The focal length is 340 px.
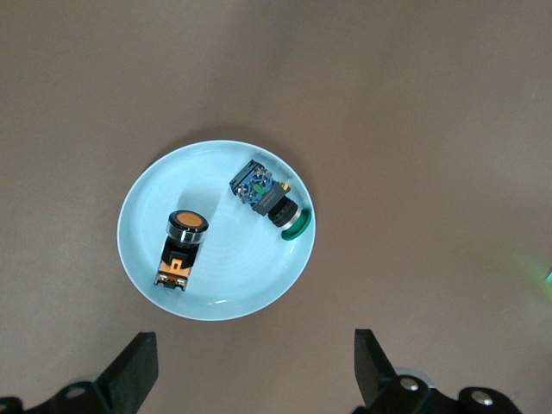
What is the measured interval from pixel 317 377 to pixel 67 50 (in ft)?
1.451

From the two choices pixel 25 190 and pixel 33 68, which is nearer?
pixel 33 68

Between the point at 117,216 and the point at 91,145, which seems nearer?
the point at 91,145

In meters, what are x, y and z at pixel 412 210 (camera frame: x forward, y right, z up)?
(0.385, 0.155, 0.001)

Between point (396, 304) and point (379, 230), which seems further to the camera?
point (396, 304)

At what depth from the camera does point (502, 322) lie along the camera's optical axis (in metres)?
0.492

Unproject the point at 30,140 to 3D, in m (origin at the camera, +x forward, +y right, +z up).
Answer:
(0.269, -0.202, 0.057)

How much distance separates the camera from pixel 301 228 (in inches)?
12.35

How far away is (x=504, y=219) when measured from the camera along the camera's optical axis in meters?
0.424

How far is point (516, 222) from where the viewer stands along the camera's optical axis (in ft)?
1.417

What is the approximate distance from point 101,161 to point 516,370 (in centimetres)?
66.8

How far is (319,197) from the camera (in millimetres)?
350

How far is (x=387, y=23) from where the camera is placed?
308 mm

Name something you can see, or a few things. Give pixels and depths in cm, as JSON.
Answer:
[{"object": "green-capped component", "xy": [271, 200], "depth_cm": 30.3}, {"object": "orange switch", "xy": [179, 248], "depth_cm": 29.3}]

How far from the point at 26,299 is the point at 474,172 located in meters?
0.490

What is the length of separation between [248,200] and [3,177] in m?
0.202

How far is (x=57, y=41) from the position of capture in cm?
25.2

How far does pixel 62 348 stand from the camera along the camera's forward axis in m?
0.335
